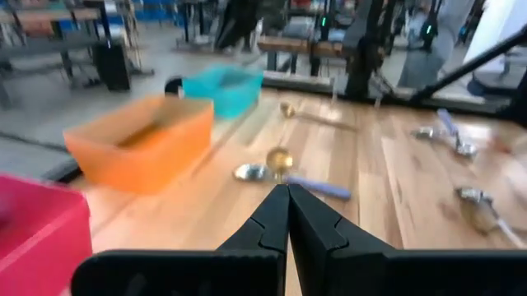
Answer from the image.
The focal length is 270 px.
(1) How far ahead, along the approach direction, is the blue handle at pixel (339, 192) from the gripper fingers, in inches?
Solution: ~8.4in.
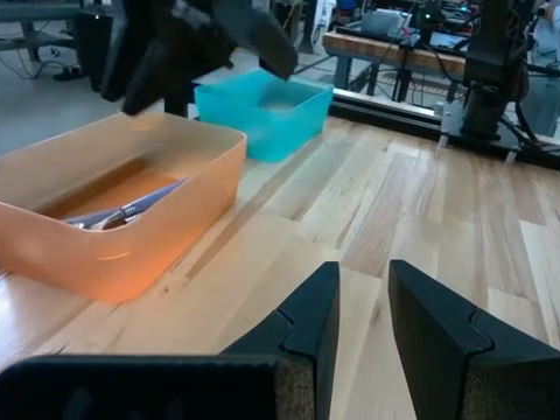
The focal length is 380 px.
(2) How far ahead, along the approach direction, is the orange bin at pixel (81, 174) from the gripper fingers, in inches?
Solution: ~8.9in.
